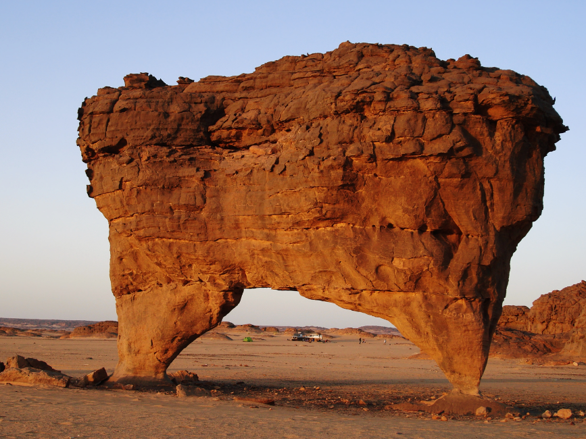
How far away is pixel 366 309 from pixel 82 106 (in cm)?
950

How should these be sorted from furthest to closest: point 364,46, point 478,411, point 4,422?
point 364,46
point 478,411
point 4,422

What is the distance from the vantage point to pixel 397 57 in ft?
43.9

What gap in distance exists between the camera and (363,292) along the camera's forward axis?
1288cm

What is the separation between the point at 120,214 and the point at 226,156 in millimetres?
3277

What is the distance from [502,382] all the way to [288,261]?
1253 cm

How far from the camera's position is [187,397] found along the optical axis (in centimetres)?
1340

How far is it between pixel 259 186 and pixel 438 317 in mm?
5034

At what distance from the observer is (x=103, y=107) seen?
599 inches

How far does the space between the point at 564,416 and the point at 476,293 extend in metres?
3.08

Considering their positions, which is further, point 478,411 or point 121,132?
point 121,132

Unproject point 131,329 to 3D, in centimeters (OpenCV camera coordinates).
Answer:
(-439, 300, 1542)

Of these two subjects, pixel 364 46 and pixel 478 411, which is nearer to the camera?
pixel 478 411

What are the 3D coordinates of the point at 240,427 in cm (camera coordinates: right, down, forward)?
(-87, 342, 935)

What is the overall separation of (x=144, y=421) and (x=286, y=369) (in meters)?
16.6

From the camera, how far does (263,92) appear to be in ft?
49.4

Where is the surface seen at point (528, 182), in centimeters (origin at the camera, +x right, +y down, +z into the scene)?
(507, -81, 1242)

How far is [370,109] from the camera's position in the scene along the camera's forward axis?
40.9 feet

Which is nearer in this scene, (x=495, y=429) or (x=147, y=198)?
(x=495, y=429)

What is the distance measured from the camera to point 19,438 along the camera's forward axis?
787 centimetres

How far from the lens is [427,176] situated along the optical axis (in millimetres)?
12218

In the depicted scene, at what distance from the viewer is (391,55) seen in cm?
1346

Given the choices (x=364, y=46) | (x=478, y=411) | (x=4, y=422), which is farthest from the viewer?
(x=364, y=46)
